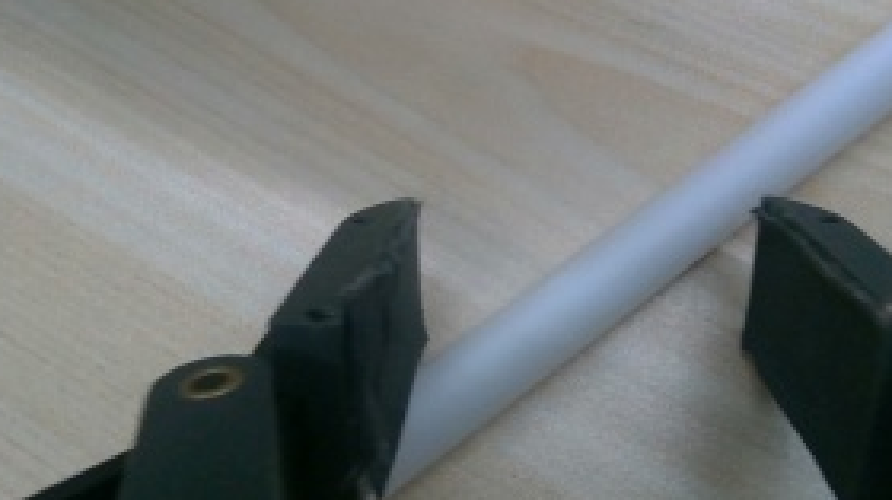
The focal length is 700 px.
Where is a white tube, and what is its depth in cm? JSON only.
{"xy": [740, 167], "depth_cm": 11.5}
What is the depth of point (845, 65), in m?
0.122
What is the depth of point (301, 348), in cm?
6.6
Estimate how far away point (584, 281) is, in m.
0.107
